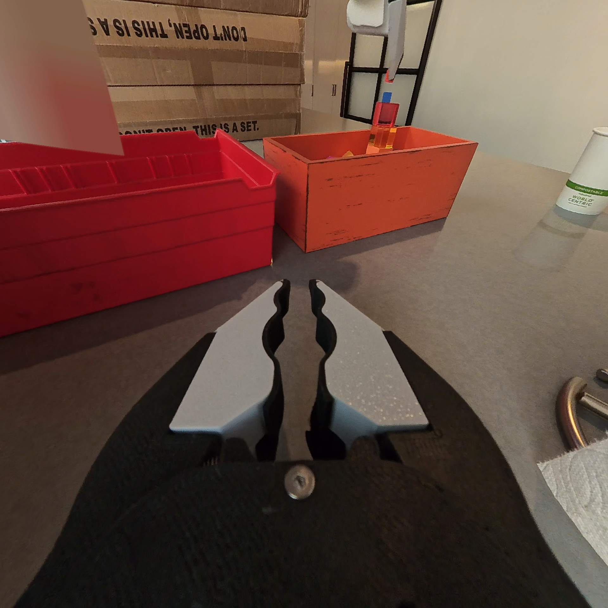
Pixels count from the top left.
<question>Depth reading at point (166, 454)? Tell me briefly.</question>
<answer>Looks like 5.8 cm.</answer>
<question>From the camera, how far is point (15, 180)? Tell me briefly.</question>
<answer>Around 29.0 cm.</answer>
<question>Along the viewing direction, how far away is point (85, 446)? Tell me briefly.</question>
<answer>Roughly 15.5 cm from the viewpoint.</answer>
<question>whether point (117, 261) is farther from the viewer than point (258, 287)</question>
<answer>No</answer>
